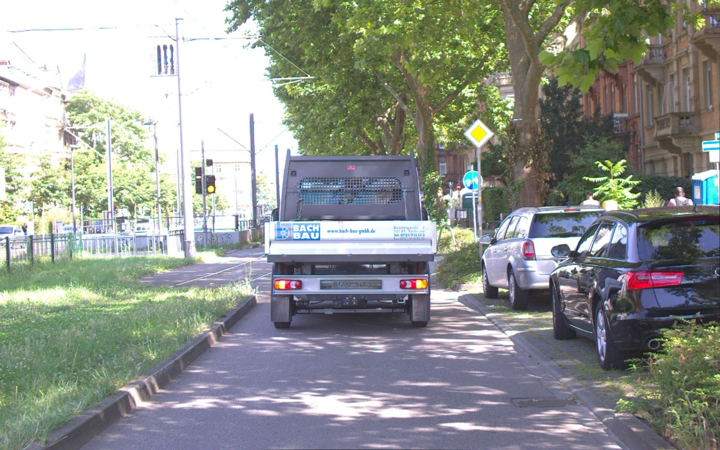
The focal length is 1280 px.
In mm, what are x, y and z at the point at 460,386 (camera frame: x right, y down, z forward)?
(924, 1482, 11548)

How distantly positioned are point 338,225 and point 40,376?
172 inches

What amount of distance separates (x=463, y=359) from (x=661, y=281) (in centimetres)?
317

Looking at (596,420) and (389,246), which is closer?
(596,420)

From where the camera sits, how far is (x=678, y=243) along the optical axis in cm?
1100

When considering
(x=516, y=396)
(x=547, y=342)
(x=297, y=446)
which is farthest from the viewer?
(x=547, y=342)

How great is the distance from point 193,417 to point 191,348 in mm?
3902

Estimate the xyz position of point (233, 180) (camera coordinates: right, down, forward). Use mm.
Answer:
(-5080, -1618, 52421)

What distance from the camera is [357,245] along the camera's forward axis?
15.1 m

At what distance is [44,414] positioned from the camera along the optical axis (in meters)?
9.31

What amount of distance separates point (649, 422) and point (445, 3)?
1952cm

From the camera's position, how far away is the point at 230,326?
16.1m

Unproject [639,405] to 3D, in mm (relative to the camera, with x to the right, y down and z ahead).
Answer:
(2202, 1436, 10047)

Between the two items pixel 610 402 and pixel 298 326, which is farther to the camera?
pixel 298 326

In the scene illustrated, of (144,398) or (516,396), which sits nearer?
(144,398)

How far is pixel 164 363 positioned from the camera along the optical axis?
1263 centimetres

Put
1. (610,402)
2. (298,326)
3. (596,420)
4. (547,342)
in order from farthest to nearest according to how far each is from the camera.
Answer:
(298,326), (547,342), (610,402), (596,420)

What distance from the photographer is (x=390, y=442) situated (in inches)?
342

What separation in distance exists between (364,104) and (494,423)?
145 ft

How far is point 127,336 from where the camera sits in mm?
14825

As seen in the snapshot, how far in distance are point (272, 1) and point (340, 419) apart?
3809 cm

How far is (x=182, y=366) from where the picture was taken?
39.3 feet

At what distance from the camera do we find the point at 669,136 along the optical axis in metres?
56.5
